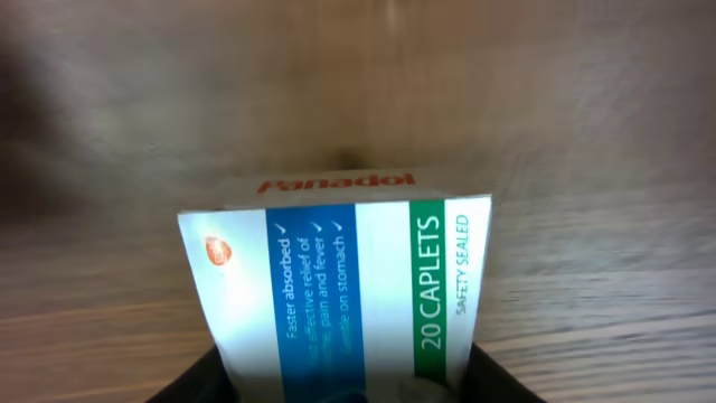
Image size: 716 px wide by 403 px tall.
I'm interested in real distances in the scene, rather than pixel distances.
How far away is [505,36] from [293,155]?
0.067 meters

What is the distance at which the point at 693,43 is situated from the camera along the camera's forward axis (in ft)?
0.314

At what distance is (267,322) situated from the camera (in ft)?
0.209

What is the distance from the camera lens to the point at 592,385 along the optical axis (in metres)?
0.129

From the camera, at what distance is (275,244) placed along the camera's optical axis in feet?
0.199

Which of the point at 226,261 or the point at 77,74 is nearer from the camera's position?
the point at 226,261

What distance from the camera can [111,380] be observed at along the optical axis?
135 millimetres

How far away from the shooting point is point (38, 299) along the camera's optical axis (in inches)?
4.95

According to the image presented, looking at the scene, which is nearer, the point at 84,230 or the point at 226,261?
the point at 226,261

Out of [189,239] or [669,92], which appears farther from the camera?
[669,92]

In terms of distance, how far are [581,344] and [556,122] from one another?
78 millimetres

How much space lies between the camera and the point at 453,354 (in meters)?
0.066

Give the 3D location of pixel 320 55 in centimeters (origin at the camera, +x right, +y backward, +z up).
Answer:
(-0.9, -9.9, 4.0)

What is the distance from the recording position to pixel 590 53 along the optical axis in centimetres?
9.7

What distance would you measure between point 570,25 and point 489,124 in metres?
0.032

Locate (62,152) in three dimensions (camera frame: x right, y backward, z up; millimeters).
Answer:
(-90, -110, 14)

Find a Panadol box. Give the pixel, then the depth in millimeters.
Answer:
[348,284], 62 millimeters

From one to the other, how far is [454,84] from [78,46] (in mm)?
106
